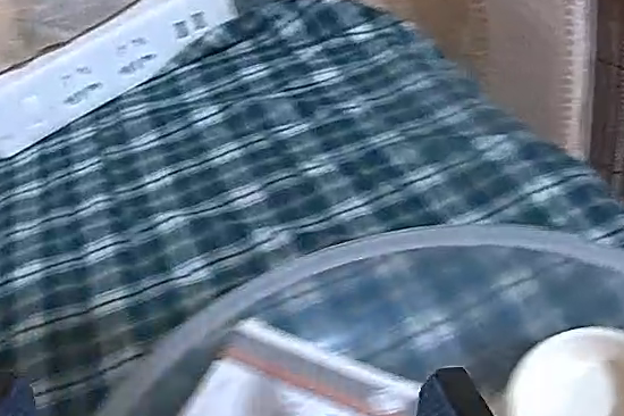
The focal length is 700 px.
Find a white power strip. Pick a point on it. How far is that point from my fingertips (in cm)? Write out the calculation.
Where the fingertips would meet: pixel (237, 388), depth ~ 12.9 cm
White power strip: pixel (22, 107), depth ~ 42.2 cm
Ahead = object depth - fingertip depth = 42.2 - 12.9 = 29.3 cm
Right of the fingertips ~ -13.2 cm
Down from the fingertips ~ -9.2 cm
Total distance = sqrt(ahead**2 + right**2 + down**2) = sqrt(29.3**2 + (-13.2)**2 + (-9.2)**2) = 33.4 cm
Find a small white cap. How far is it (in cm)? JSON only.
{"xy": [596, 399], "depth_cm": 18.7}
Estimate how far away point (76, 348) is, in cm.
28.4
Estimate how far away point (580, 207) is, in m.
0.268
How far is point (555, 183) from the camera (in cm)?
28.3
